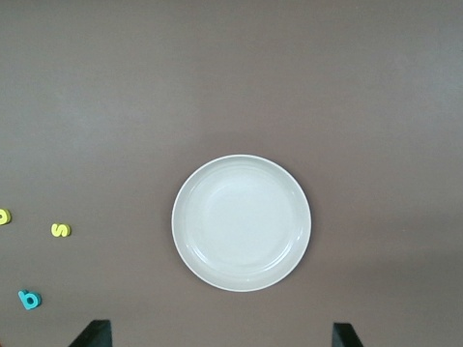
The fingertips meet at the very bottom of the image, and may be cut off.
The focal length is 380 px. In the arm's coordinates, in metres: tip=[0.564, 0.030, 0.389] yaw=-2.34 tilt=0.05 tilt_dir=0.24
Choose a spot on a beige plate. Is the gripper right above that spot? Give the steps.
Beige plate: at (240, 223)
Going straight down, the gripper lands at: (251, 211)
Gap right in the picture ≈ -0.016 m
Gap up in the picture ≈ -0.018 m
Picture right, in the arm's axes = (cos(yaw), sin(yaw)) = (cos(-2.34), sin(-2.34)) = (-0.696, -0.718)
Picture up, in the arm's axes = (-sin(yaw), cos(yaw)) = (0.718, -0.696)
Move = gap right × picture right + gap up × picture up = -0.016 × (-0.696, -0.718) + (-0.018) × (0.718, -0.696) = (-0.002, 0.024) m
Target = tip + move = (0.564, 0.030) + (-0.002, 0.024) = (0.562, 0.054) m
Distance to move = √((-0.002)² + 0.024²) = 0.024 m
Lined up (within 0.02 m)? 0.024 ≥ 0.02, so no
